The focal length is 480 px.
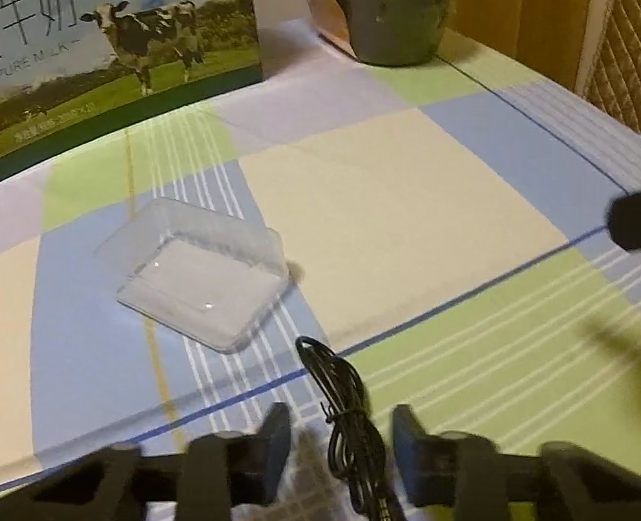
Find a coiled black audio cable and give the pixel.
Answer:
(348, 436)

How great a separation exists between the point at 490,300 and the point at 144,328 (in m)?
0.168

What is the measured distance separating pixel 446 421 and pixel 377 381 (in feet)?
0.109

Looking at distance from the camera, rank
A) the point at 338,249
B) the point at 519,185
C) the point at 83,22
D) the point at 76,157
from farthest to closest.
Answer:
1. the point at 76,157
2. the point at 83,22
3. the point at 519,185
4. the point at 338,249

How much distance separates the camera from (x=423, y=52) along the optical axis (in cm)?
40.9

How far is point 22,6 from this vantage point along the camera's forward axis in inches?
10.75

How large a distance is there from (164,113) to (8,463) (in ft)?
1.010

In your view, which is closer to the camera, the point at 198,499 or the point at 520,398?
the point at 198,499

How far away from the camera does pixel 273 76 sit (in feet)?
1.380

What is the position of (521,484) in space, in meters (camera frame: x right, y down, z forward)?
(0.040, 0.045, 0.084)

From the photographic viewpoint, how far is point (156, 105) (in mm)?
382

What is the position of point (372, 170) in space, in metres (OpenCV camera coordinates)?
(0.032, -0.056, 0.298)

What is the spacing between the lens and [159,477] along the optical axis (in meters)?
0.088

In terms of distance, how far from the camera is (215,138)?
347mm

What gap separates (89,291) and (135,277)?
28 millimetres

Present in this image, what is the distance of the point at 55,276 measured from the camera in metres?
0.257

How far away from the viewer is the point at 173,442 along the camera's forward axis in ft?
0.591

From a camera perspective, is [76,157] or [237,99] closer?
[76,157]
